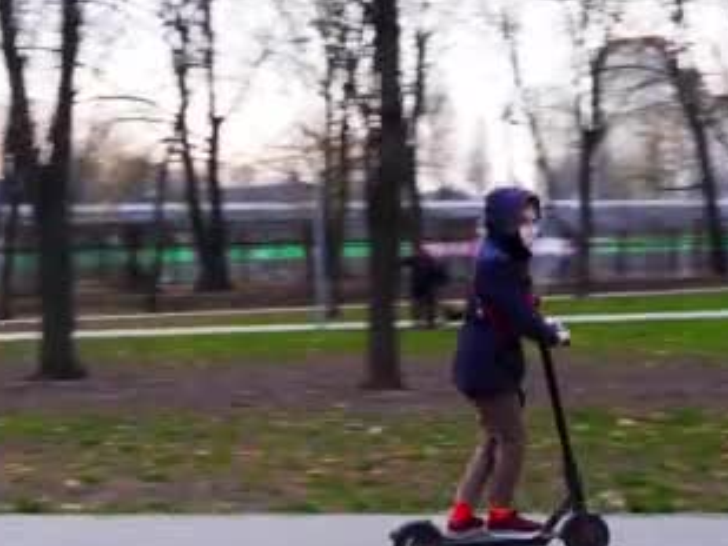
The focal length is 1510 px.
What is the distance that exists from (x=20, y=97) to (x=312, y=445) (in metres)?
7.82

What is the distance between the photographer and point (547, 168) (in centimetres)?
4822

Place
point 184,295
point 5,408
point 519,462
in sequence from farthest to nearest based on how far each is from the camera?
point 184,295 → point 5,408 → point 519,462

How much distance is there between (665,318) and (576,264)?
1602 cm

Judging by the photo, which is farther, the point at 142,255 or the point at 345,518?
the point at 142,255

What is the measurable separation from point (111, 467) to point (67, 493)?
3.11ft

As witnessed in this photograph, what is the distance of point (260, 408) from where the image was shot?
46.3 feet

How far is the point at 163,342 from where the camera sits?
25.0 meters

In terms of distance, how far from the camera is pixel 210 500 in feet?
30.7

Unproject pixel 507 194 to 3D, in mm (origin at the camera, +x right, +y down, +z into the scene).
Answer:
(677, -371, 7133)

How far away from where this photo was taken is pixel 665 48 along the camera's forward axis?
81.8 feet

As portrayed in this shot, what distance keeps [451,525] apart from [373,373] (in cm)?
808

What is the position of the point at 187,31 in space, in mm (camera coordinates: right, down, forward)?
(-3756, -5130, 32378)

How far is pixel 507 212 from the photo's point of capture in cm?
709

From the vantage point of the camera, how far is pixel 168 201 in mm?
55383

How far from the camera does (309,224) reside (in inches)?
1907

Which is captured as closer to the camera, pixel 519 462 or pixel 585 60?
pixel 519 462

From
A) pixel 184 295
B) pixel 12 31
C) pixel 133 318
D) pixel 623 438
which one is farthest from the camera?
pixel 184 295

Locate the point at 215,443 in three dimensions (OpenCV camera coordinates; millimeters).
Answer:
(-1149, 1322, 11682)

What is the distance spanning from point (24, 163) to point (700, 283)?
31.5m

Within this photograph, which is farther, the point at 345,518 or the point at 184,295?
the point at 184,295

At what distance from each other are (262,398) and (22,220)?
103 feet

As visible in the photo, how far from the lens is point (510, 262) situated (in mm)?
7107
